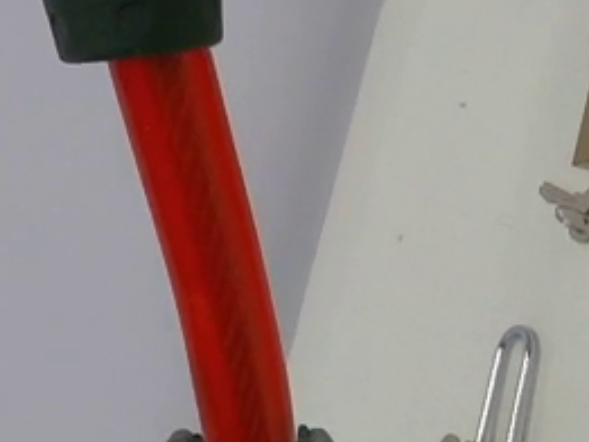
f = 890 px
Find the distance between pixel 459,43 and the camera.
17.7 in.
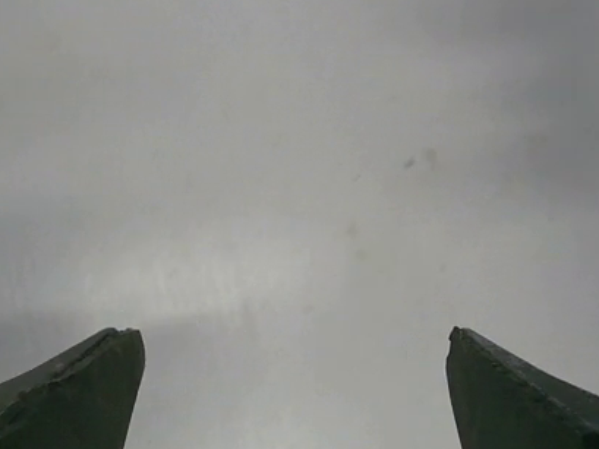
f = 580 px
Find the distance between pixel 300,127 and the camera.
11.6 in.
